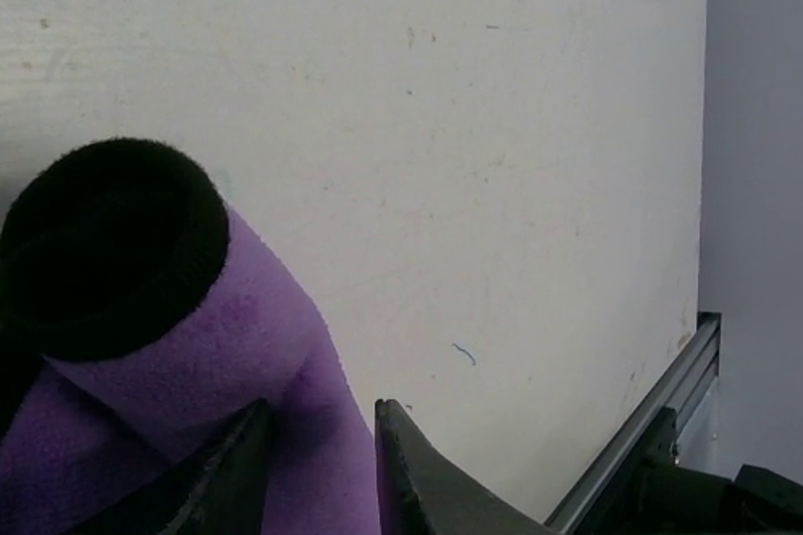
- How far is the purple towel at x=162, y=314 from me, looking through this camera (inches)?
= 4.2
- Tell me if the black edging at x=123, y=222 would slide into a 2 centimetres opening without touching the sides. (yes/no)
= no
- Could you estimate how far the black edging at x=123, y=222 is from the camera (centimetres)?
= 11.5
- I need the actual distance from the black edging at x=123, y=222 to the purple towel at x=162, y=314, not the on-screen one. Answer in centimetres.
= 2.0
